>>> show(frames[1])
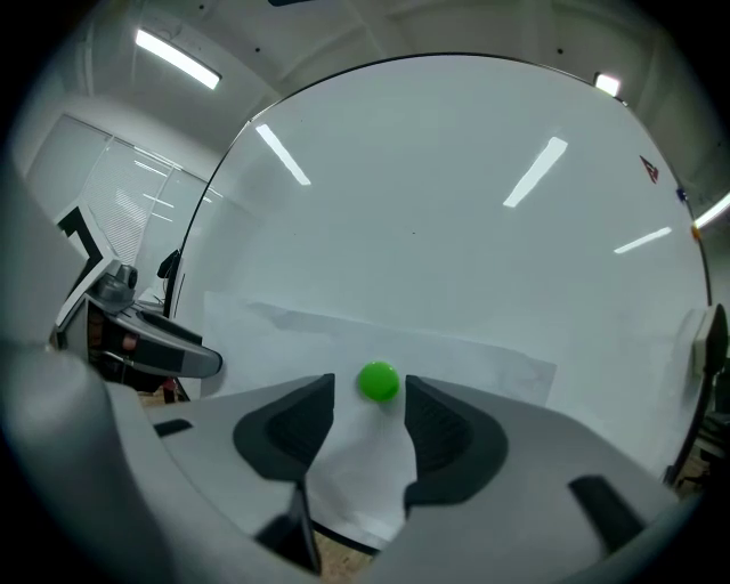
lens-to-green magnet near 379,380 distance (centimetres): 11.6
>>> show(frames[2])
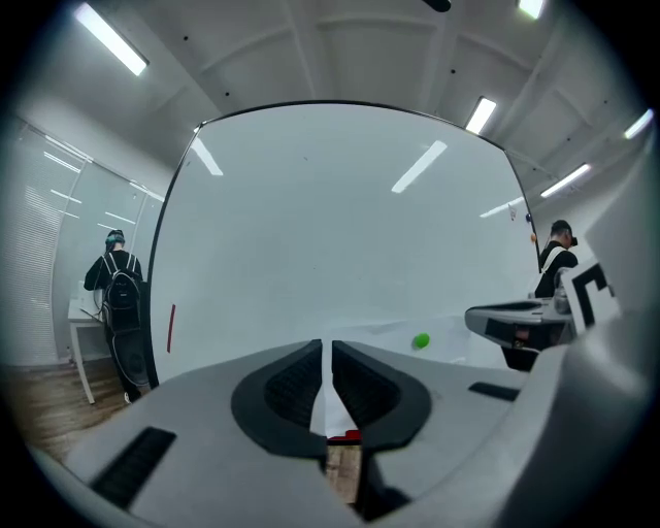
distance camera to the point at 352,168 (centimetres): 31.2
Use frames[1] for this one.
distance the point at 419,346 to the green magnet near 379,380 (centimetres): 3.8
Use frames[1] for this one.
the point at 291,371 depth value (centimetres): 13.2
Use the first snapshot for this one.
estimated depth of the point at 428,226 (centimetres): 12.7
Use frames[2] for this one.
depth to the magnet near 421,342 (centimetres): 25.6
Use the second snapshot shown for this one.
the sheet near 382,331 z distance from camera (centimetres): 26.2
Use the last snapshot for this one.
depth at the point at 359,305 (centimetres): 27.0
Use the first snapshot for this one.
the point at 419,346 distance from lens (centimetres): 11.4
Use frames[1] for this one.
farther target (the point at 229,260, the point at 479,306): point at 229,260
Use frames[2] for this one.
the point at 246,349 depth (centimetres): 26.0
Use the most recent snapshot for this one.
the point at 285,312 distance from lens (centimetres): 27.0
